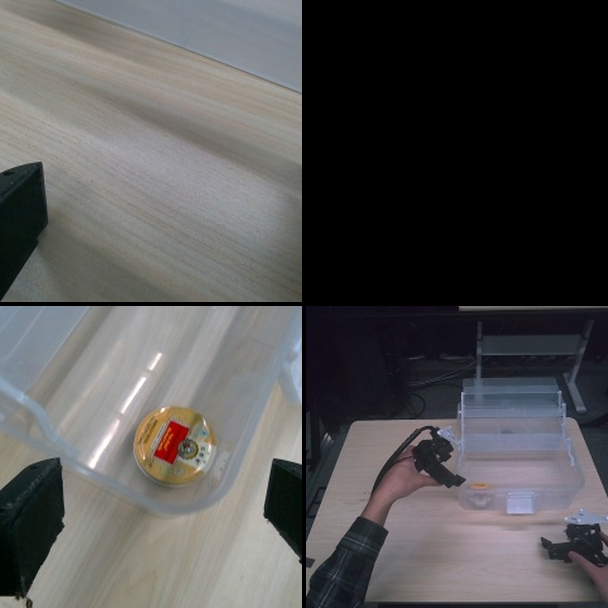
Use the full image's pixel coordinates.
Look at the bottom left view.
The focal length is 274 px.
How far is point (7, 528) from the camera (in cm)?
6.4
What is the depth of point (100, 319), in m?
0.308
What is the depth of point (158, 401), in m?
0.275
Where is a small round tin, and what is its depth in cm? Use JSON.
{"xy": [175, 444], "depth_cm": 23.2}
